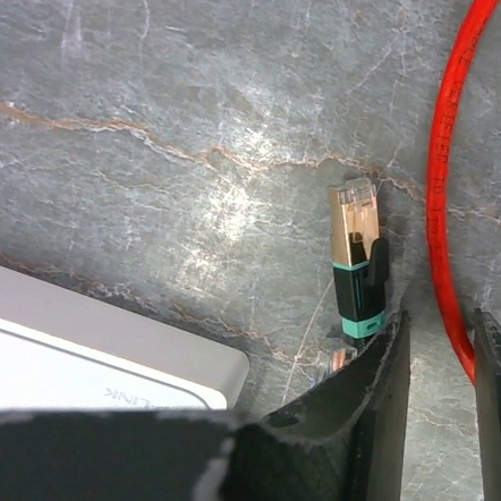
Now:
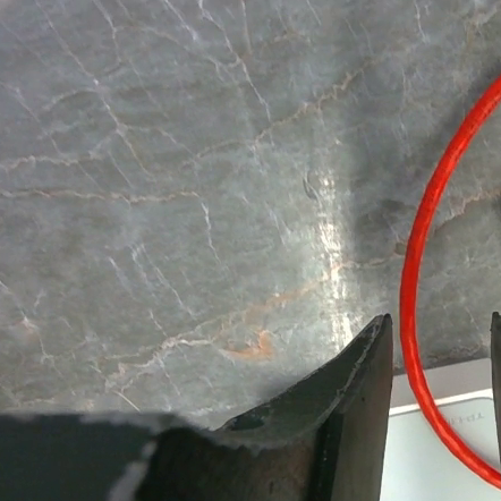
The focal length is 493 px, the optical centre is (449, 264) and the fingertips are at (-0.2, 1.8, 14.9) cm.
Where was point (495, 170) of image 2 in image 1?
[382, 143]
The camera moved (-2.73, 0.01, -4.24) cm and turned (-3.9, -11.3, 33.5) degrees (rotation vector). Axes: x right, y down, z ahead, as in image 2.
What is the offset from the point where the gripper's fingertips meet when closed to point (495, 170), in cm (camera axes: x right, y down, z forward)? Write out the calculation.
Match in image 1: (382, 143)
Lens distortion: small
Corrected for the turn = (382, 143) rotated by (3.9, 11.3, -33.5) degrees = (409, 141)
Shift in x = 409 - 495 = -86 px
Pixels from centre = 409 - 449 = -40 px
Depth = (focal length × move right - pixels from centre × move ahead) / shift = (493 × (-2.73) - (-40) × (-4.24)) / (-86) = (-1345.89 - 169.6) / (-86) = -1515.49 / (-86) = 17.6 cm
Right of the camera = (x - centre x) × depth / focal length = (495 - 449) × 17.6 / 493 = 1.6 cm
Down from the camera = (y - centre y) × depth / focal length = (170 - 264) × 17.6 / 493 = -3.4 cm
From the fingertips = (right, down, depth) - fingertips = (1.6, -3.4, 17.6) - (-0.2, 1.8, 14.9) = (1.8, -5.2, 2.7) cm
Would the fingertips close on that exact spot? no
